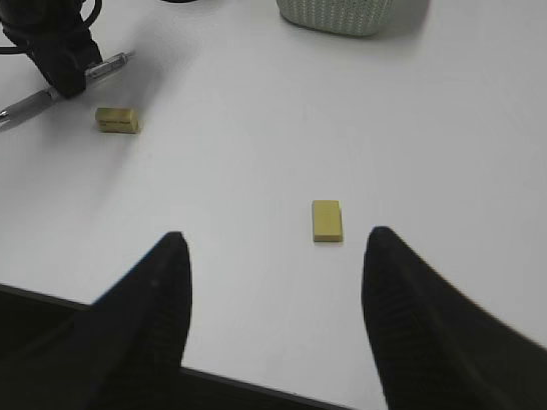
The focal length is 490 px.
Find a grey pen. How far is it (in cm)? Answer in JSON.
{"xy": [45, 98], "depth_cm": 45.2}
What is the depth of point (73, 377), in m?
0.07
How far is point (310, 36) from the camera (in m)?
0.53
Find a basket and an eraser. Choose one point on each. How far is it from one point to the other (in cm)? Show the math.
Basket: at (353, 6), depth ≈ 49.1 cm
Eraser: at (328, 224), depth ≈ 37.5 cm
Gap across the image ≈ 20.7 cm
Depth gap = 49.1 - 37.5 = 11.6 cm
Straight-line distance = sqrt(gap across the image^2 + depth gap^2) = sqrt(20.7^2 + 11.6^2) = 23.7 cm
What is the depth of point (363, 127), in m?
0.45
